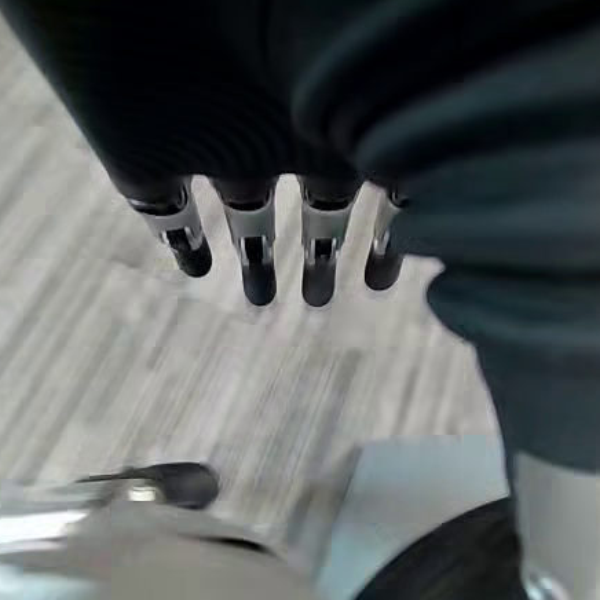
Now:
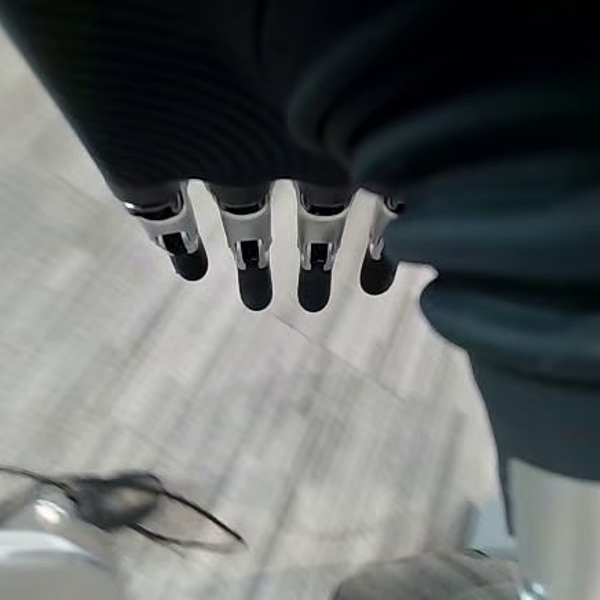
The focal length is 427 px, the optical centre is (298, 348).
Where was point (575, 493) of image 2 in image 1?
on the gripper
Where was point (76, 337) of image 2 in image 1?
out of view
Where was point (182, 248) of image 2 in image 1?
on the gripper
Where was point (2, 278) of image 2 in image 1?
out of view
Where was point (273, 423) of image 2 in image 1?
[128, 377]
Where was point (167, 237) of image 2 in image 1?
on the gripper
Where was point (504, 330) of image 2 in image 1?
on the gripper
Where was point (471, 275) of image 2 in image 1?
on the gripper
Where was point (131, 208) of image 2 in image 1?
on the gripper
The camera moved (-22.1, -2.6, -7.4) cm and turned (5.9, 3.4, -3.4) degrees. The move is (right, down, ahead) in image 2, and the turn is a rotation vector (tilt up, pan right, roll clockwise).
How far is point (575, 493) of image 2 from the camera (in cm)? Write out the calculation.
In image 1: it moves with the camera, so can't triangulate
Depth by eye ≈ 7.0 cm
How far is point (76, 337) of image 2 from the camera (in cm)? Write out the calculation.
In image 1: out of view, so can't triangulate
Depth by eye ≈ 52.6 cm
